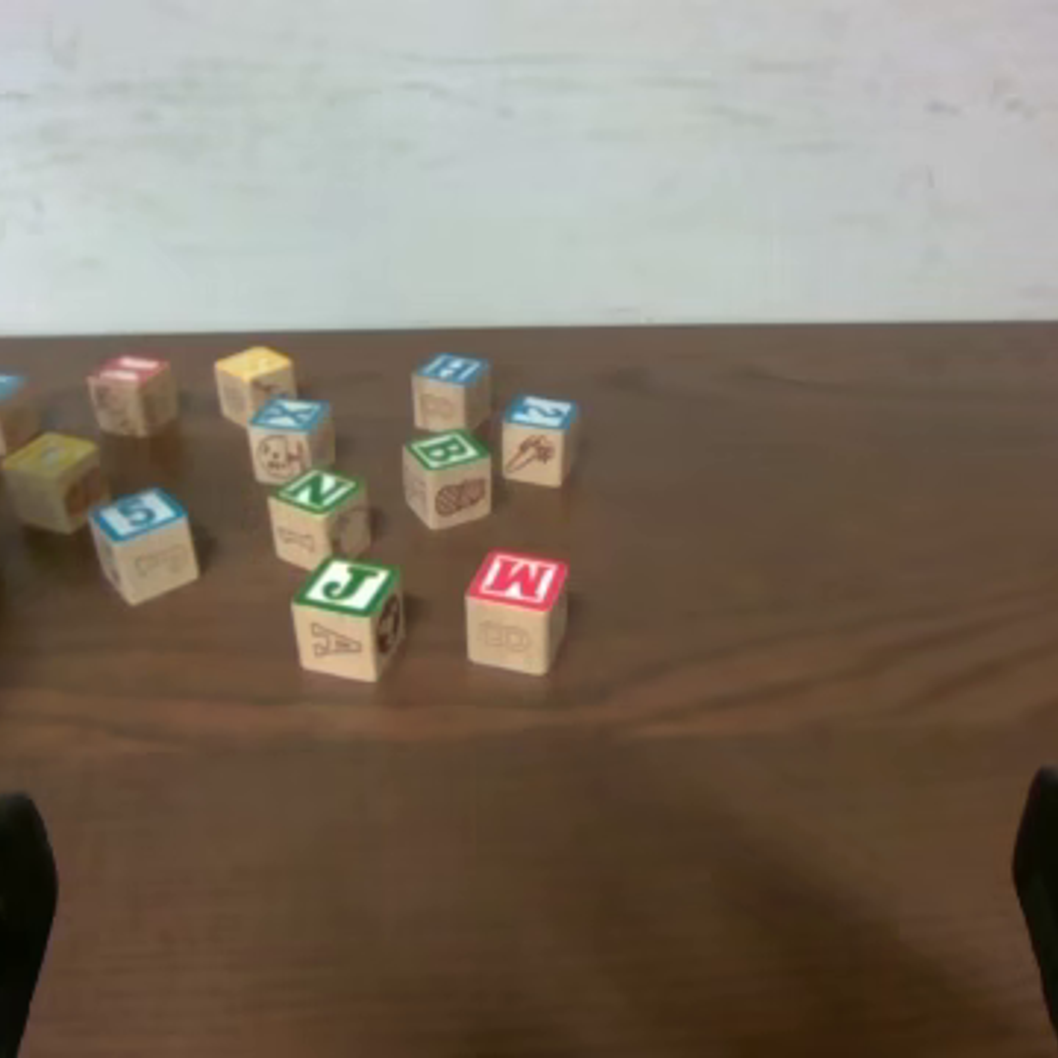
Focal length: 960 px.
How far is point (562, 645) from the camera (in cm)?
35.6
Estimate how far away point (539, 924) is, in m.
0.260
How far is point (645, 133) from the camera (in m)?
0.559
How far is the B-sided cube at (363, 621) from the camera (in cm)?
33.9
